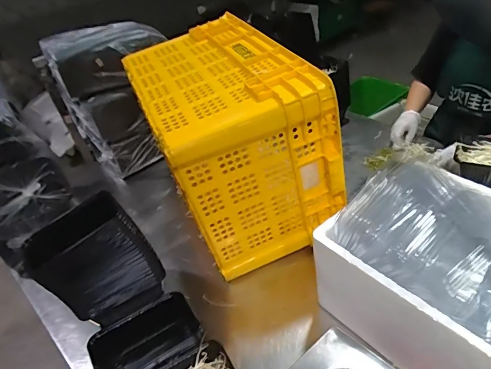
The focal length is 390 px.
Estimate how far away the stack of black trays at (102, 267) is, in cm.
75.8
